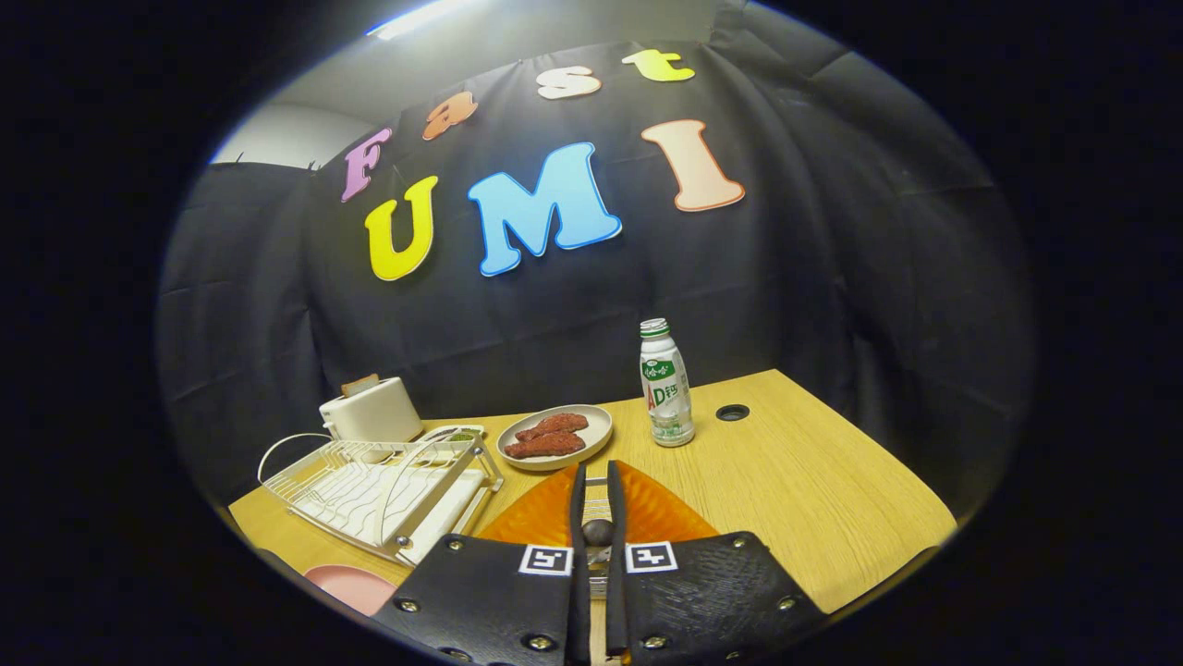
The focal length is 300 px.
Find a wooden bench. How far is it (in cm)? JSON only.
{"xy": [814, 481], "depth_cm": 22.9}
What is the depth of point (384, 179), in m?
0.660
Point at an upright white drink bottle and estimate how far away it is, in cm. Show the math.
Pixel: (668, 384)
Opposite edges: (641, 387), (686, 378)
Size in the image = √((686 − 641)² + (387 − 378)²) = 46 px
Real size ≈ 6.2 cm
Depth = focal length × real size ÷ size in the image = 300 × 6.2 ÷ 46 = 40.4 cm
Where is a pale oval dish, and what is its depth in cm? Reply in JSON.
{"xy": [591, 427], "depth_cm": 51.5}
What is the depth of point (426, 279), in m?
0.688
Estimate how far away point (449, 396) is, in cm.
73.4
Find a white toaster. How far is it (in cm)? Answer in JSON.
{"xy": [371, 412], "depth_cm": 49.6}
